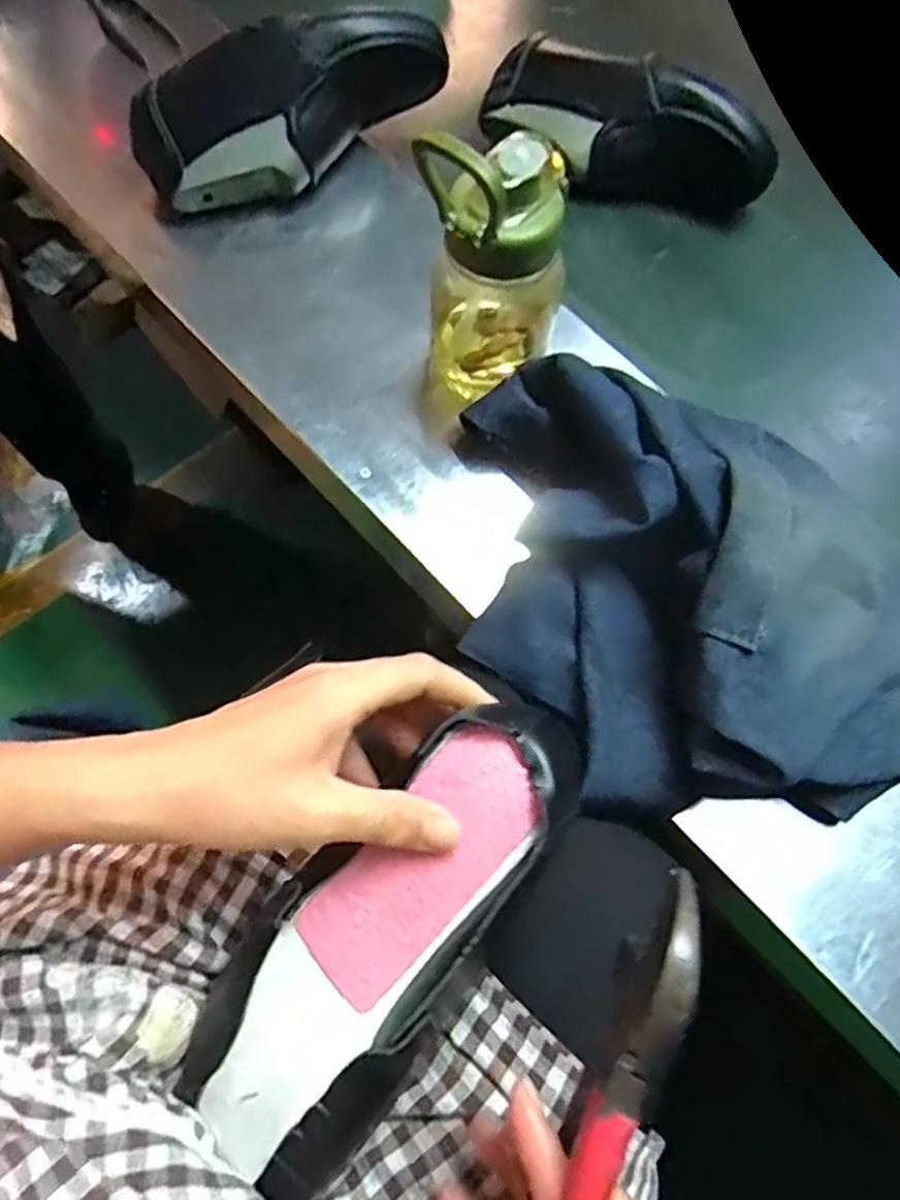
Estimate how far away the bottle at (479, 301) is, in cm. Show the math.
Opposite edges: (437, 131), (449, 434)
True span: about 19.8 cm
Apparent span = sqrt((449 - 437)^2 + (434 - 131)^2) = 303 px
Focal length: about 730 px
Distance = focal length * true span / apparent span = 730 * 19.8 / 303 = 47.7 cm
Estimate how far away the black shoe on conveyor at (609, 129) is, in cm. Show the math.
Opposite edges: (482, 99), (778, 164)
True span: about 28.2 cm
Apparent span = sqrt((778 - 482)^2 + (164 - 99)^2) = 303 px
Distance = focal length * true span / apparent span = 730 * 28.2 / 303 = 67.9 cm
